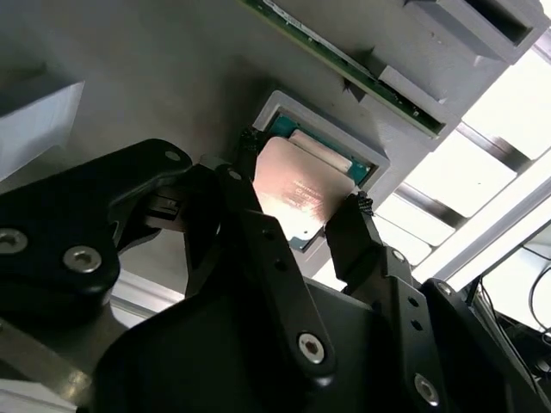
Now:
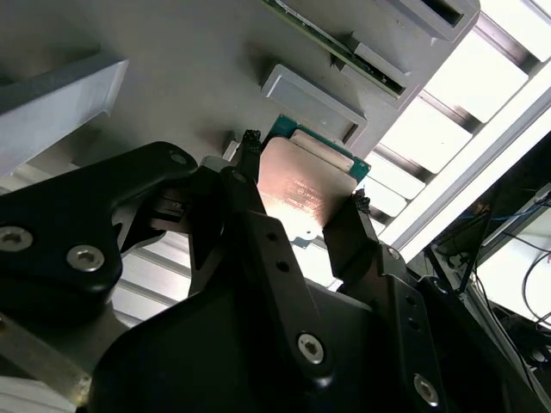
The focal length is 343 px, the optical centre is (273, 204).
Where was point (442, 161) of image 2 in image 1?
[478, 203]
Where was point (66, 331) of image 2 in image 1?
on the gripper
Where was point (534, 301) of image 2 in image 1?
[541, 311]
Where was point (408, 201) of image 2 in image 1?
[433, 248]
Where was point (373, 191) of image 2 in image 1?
[390, 236]
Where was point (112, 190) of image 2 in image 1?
on the gripper
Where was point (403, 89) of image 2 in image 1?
[441, 125]
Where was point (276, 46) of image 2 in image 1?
[274, 65]
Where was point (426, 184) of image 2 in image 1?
[456, 229]
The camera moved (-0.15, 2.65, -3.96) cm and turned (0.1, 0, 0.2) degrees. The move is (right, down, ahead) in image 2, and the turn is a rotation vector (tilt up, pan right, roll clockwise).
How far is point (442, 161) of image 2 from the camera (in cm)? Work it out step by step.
Same point in image 1: (478, 203)
Lens distortion: small
With the camera's turn undone = (478, 203) rotated by (-0.1, 0, -0.2) degrees = (478, 203)
Parallax in y = 203 − 161 = 42 px
Pixels from centre = 203 − 204 = -1 px
Depth = (focal length × move down − pixels from centre × move ahead) / parallax = (343 × 2.65 − (-1) × (-3.96)) / 42 = (908.95 − 3.96) / 42 = 904.99 / 42 = 21.5 cm
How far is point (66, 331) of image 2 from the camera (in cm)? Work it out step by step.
Same point in image 1: it moves with the camera, so can't triangulate
Depth ≈ 5.9 cm
